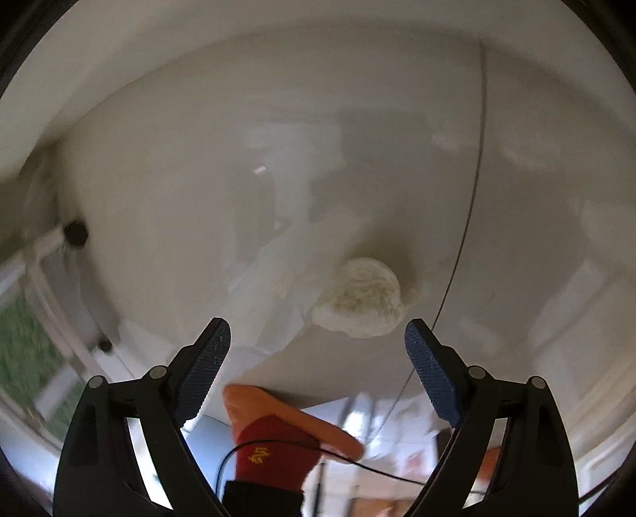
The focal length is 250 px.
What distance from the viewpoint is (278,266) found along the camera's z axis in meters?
0.201

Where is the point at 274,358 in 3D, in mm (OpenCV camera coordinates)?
(-49, 122, 273)

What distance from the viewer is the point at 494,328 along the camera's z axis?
0.178 meters

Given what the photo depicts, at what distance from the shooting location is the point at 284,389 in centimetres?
31.2

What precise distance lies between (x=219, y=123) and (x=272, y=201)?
0.073 meters

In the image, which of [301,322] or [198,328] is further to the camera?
[198,328]

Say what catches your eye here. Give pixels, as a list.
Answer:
- pale crumpled wad (362, 298)
- thin black cable (358, 464)
- red sock (274, 453)

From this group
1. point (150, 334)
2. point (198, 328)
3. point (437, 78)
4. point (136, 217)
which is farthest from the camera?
point (150, 334)

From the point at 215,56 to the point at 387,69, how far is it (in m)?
0.120

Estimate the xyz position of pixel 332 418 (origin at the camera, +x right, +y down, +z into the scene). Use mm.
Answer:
(27, 259, 332)

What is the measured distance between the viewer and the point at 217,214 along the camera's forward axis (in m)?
0.190

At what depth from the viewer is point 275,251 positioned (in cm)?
19.4

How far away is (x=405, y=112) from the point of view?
121 millimetres

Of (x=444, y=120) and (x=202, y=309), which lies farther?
(x=202, y=309)

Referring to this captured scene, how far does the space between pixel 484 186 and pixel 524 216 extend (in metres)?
0.043

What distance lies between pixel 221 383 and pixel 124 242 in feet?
0.922

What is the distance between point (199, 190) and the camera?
18.2cm

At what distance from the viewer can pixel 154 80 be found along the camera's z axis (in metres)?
0.136
